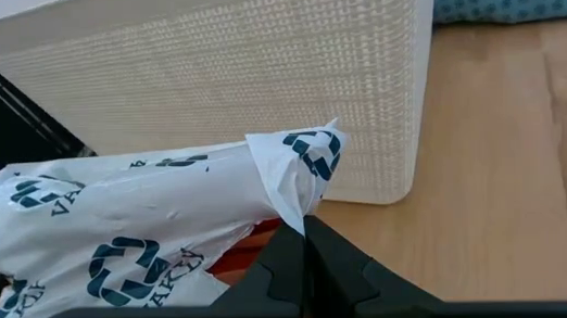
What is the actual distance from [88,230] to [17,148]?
2279 mm

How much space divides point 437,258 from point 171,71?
0.222 metres

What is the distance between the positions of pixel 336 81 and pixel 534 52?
11.66 inches

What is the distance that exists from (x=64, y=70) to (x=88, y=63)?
24 millimetres

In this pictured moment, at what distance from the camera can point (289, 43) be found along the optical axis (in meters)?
0.177

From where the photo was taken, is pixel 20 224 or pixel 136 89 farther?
pixel 136 89

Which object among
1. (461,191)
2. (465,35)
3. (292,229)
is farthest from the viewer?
(465,35)

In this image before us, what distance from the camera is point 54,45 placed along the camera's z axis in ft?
0.699

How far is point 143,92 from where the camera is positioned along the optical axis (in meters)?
0.239

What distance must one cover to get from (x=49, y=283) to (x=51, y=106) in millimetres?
214

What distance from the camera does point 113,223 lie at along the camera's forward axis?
0.381 ft

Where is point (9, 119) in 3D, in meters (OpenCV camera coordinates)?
(-1.515, -0.217, 1.850)

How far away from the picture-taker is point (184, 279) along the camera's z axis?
118 mm

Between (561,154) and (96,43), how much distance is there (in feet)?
1.126

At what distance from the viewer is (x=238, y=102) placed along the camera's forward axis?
22.3 cm

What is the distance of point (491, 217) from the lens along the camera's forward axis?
10.40 inches

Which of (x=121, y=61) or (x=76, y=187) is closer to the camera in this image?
(x=76, y=187)

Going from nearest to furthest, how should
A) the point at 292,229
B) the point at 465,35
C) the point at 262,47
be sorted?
the point at 292,229 → the point at 262,47 → the point at 465,35

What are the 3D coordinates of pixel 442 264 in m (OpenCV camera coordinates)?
(0.112, 0.074, 0.251)

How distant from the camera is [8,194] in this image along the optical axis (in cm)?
11.8

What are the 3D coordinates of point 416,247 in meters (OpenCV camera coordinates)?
(0.099, 0.066, 0.265)

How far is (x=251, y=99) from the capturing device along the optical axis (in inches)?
8.57

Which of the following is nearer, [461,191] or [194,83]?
[194,83]
